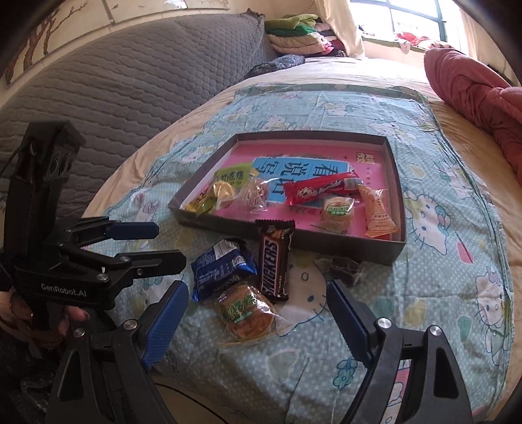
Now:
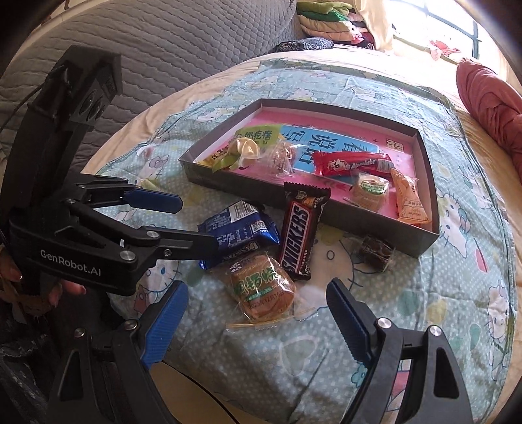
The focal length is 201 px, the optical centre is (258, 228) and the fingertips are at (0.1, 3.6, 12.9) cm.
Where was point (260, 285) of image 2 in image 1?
[243, 310]
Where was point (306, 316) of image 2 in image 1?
[286, 331]
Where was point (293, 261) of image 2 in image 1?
[270, 286]
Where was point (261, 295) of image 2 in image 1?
[244, 318]
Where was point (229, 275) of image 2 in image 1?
[218, 304]
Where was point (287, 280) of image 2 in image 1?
[266, 303]
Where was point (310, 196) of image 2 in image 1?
[278, 229]
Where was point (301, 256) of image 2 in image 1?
[276, 282]
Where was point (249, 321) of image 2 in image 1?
[237, 340]
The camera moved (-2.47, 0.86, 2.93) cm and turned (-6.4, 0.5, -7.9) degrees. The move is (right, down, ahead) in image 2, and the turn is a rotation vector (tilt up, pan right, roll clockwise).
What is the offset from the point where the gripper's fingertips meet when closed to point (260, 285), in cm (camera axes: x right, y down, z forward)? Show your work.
Match in image 1: (243, 310)
Lens distortion: too large to triangulate
Estimated depth: about 14.0 cm
Right of the camera = (x - centre x) * depth / focal length = (260 - 258) * 14.0 / 201 = 0.1 cm
Down from the camera = (y - centre y) * depth / focal length = (285 - 228) * 14.0 / 201 = 4.0 cm
Offset = (right, down, depth) - fingertips = (0.1, 4.0, 14.0) - (0.1, 3.6, 12.9) = (0.0, 0.4, 1.1) cm
Between the fingers? maybe
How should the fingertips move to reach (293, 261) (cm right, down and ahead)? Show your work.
Match in image 1: (270, 286)
Lens distortion: small
With the camera's turn undone = (270, 286) rotated by (6.4, -0.5, 7.9) degrees = (262, 263)
Disparity in x = 262 - 293 = -31 px
Pixels from centre = 262 - 258 = 4 px
Depth = (focal length * move right - pixels from centre * move ahead) / disparity = (201 * (-2.47) - 4 * 2.93) / (-31) = (-496.47 - 11.72) / (-31) = -508.19 / (-31) = 16.4 cm
Right of the camera = (x - centre x) * depth / focal length = (293 - 258) * 16.4 / 201 = 2.9 cm
Down from the camera = (y - centre y) * depth / focal length = (261 - 228) * 16.4 / 201 = 2.7 cm
Offset = (right, down, depth) - fingertips = (2.9, 2.7, 16.4) - (0.1, 3.6, 12.9) = (2.8, -0.9, 3.5) cm
Between the fingers? no
